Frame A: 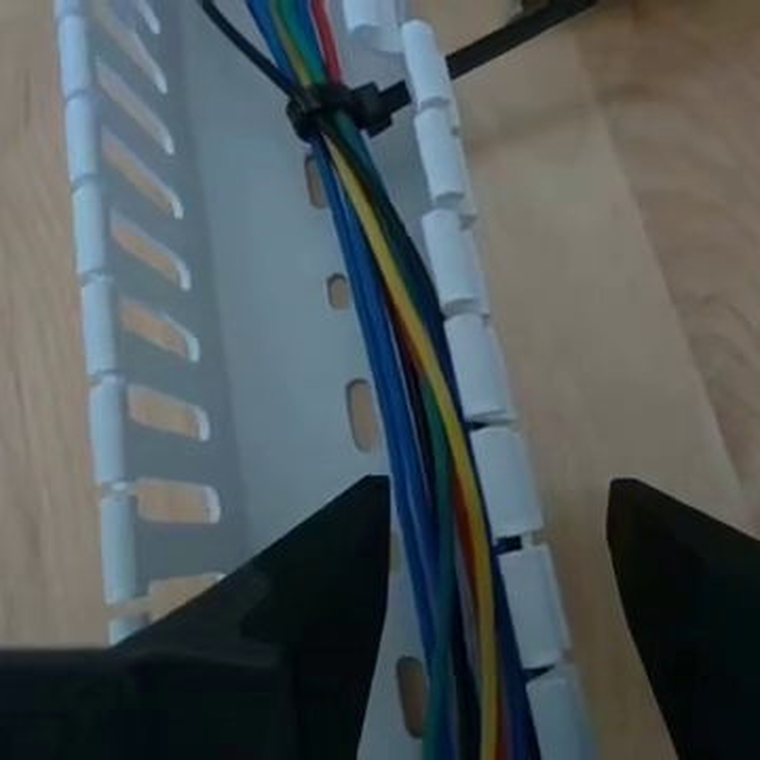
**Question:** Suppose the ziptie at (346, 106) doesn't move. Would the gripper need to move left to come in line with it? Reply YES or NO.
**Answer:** YES.

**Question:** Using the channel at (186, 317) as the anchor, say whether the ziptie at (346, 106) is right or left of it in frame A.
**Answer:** right

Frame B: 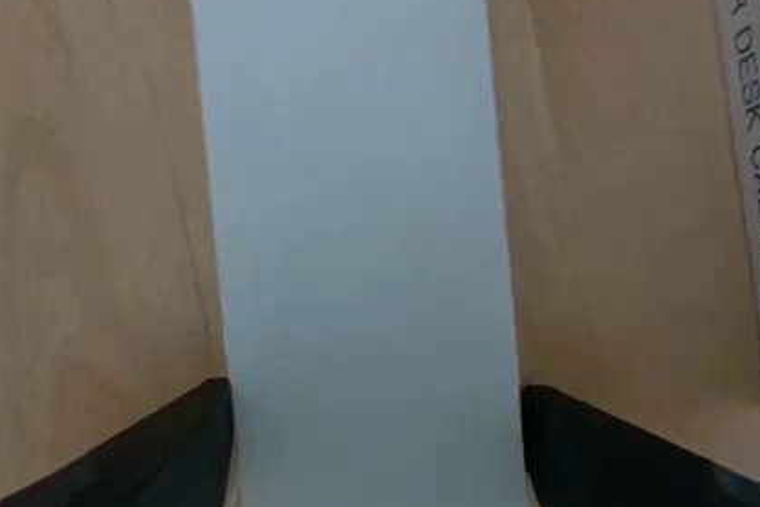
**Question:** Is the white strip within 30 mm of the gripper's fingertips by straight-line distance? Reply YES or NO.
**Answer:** NO.

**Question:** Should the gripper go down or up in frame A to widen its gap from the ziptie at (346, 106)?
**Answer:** down

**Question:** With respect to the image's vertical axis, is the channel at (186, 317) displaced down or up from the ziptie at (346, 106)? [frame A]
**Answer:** down

